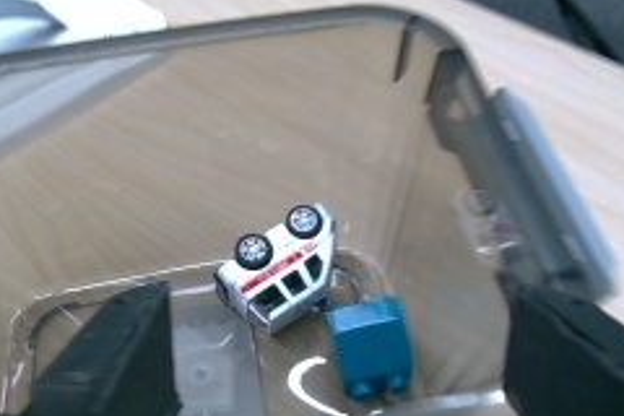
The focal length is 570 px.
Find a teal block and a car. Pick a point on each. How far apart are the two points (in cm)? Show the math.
Teal block: pixel (370, 349), depth ≈ 24.6 cm
Car: pixel (282, 271), depth ≈ 25.3 cm
Offset across the image ≈ 5.1 cm
Depth offset = 25.3 - 24.6 = 0.7 cm
Distance = sqrt(offset across the image^2 + depth offset^2) = sqrt(5.1^2 + 0.7^2) = 5.1 cm
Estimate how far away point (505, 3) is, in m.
1.448
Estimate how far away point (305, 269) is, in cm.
25.6
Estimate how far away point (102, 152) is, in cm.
25.0
